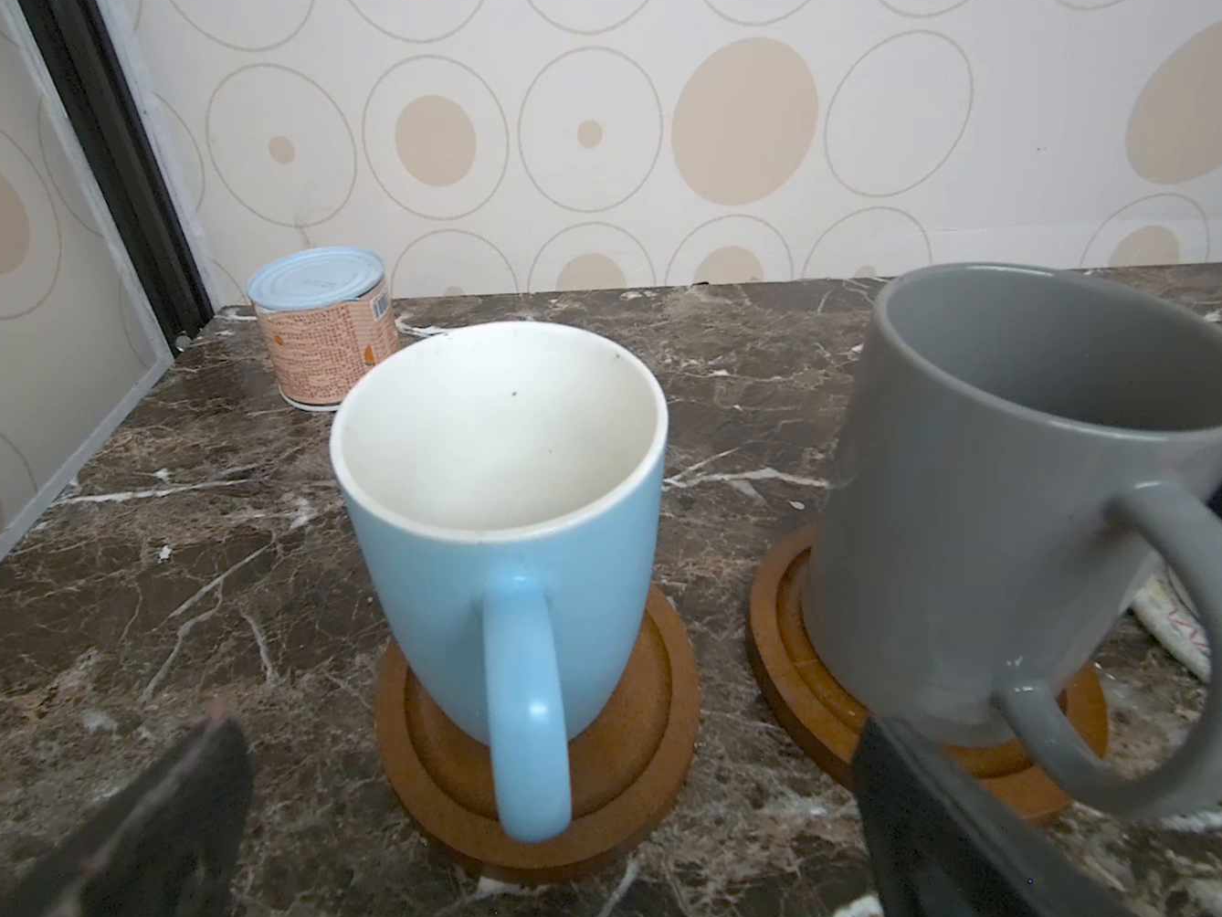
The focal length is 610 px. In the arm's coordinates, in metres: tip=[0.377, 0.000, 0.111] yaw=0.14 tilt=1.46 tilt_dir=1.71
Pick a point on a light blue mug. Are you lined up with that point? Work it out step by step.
Light blue mug: at (499, 435)
Spot straight below the gripper: (560, 818)
Error right in the picture ≈ -0.018 m
Error up in the picture ≈ 0.109 m
Picture right, in the arm's axes = (cos(yaw), sin(yaw)) = (cos(0.14), sin(0.14)) = (0.990, 0.140)
Picture up, in the arm's axes = (-sin(yaw), cos(yaw)) = (-0.140, 0.990)
Move = error right × picture right + error up × picture up = -0.018 × (0.990, 0.140) + 0.109 × (-0.140, 0.990) = (-0.033, 0.105) m
Target = tip + move = (0.377, 0.000) + (-0.033, 0.105) = (0.344, 0.105) m
Length of the move = √((-0.033)² + 0.105²) = 0.110 m
Lined up (within 0.02 m)? 0.110 ≥ 0.02, so no
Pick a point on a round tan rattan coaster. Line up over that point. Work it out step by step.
Round tan rattan coaster: at (821, 716)
Spot straight below the gripper: (560, 818)
Error right in the picture ≈ 0.080 m
Error up in the picture ≈ 0.058 m
Picture right, in the arm's axes = (cos(yaw), sin(yaw)) = (cos(0.14), sin(0.14)) = (0.990, 0.140)
Picture up, in the arm's axes = (-sin(yaw), cos(yaw)) = (-0.140, 0.990)
Move = error right × picture right + error up × picture up = 0.080 × (0.990, 0.140) + 0.058 × (-0.140, 0.990) = (0.071, 0.069) m
Target = tip + move = (0.377, 0.000) + (0.071, 0.069) = (0.448, 0.069) m
Length of the move = √(0.071² + 0.069²) = 0.099 m
Lined up before moving (within 0.02 m)? 0.099 ≥ 0.02, so no
